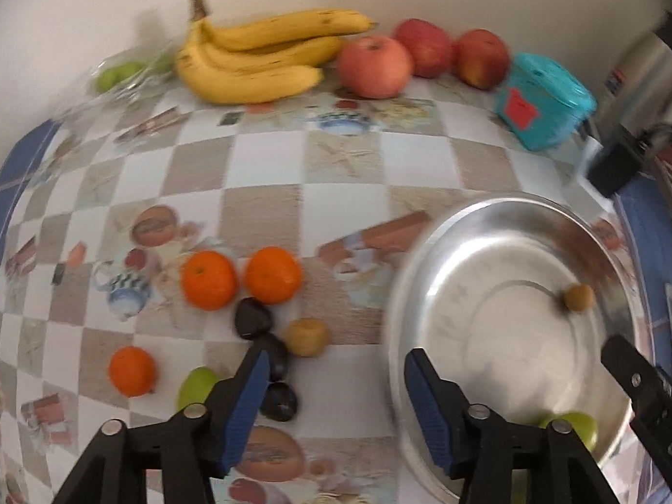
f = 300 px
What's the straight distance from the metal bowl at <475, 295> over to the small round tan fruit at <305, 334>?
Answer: ~12.2 cm
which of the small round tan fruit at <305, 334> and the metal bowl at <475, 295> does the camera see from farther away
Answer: The metal bowl
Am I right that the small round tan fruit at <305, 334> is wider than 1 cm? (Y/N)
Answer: Y
